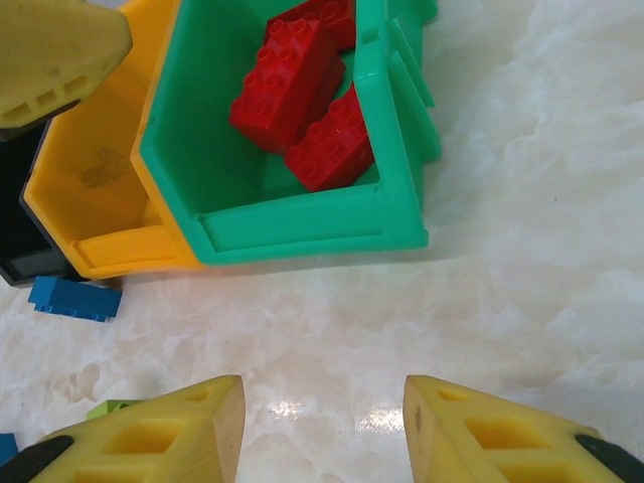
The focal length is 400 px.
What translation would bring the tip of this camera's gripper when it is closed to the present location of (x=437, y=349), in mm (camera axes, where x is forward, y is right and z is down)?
(70, 47, 8)

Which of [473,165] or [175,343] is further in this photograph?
[175,343]

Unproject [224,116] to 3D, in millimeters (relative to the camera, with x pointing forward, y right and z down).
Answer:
(220, -54, -72)

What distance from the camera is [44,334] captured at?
0.34 meters

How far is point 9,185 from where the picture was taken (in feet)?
1.11

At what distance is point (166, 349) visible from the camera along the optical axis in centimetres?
25.2

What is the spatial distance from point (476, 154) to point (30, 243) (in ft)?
1.21

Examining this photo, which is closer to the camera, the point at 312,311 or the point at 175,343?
the point at 312,311

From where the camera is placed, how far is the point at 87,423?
0.07 m

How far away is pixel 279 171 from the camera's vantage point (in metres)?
0.24

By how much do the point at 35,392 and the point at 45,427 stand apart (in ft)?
0.12

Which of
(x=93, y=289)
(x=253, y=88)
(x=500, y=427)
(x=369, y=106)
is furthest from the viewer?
(x=93, y=289)

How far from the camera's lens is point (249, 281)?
23.2 centimetres

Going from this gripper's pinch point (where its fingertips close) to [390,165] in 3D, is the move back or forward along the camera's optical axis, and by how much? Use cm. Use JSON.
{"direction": "forward", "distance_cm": 4.5}

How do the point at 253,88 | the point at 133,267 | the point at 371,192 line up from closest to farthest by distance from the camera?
the point at 371,192, the point at 253,88, the point at 133,267

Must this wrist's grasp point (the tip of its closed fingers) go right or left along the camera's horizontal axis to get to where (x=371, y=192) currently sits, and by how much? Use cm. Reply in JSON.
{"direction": "right", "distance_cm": 1.8}

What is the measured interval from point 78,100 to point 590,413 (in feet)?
0.75

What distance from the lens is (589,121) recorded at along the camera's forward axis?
0.524 ft

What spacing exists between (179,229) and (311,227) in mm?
76

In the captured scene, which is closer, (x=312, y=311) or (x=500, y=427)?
(x=500, y=427)

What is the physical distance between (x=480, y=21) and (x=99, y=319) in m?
0.31

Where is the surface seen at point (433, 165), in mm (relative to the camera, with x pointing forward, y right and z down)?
(192, 54, -39)

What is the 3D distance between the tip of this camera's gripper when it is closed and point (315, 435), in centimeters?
10.0

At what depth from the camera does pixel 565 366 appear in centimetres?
13.8

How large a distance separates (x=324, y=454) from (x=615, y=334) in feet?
0.41

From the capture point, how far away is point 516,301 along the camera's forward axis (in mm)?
153

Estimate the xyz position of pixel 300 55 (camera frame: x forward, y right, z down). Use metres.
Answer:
(0.202, -0.011, -0.097)
